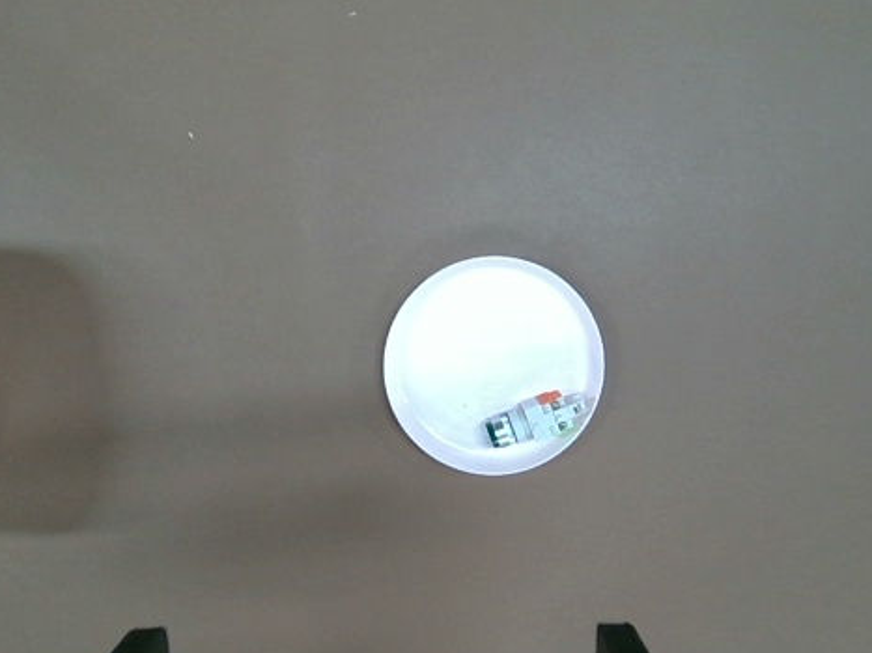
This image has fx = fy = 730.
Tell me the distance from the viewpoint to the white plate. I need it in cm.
Approximately 61.7 centimetres

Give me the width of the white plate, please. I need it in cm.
Approximately 18.5 centimetres

